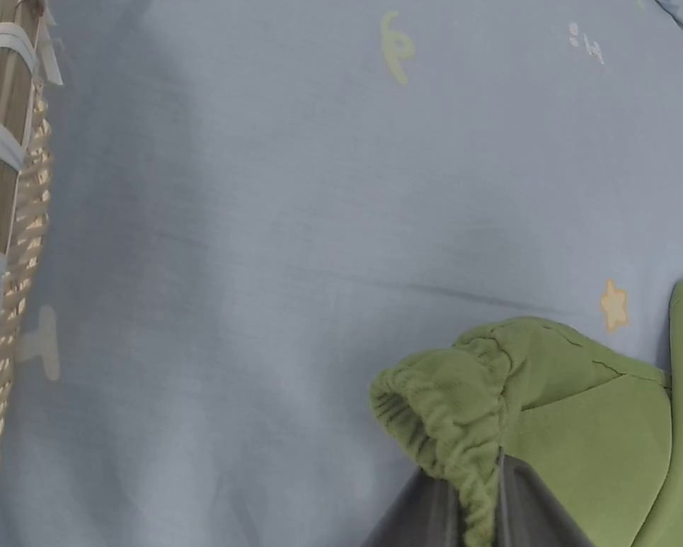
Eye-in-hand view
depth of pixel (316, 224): 0.169 m
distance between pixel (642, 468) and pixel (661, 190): 0.252 m
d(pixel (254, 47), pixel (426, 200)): 0.117 m
